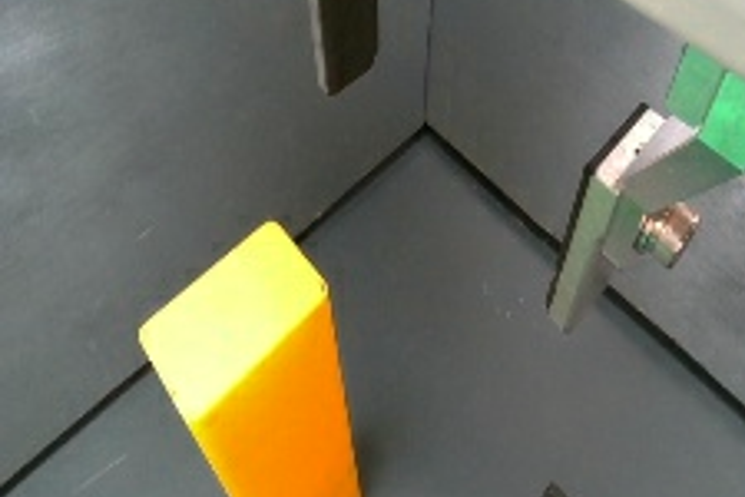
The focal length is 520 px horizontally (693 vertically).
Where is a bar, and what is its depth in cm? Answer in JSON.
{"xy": [266, 392], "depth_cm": 15.8}
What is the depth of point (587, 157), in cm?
34.2
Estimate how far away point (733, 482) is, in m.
0.286
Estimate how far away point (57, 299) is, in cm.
28.6
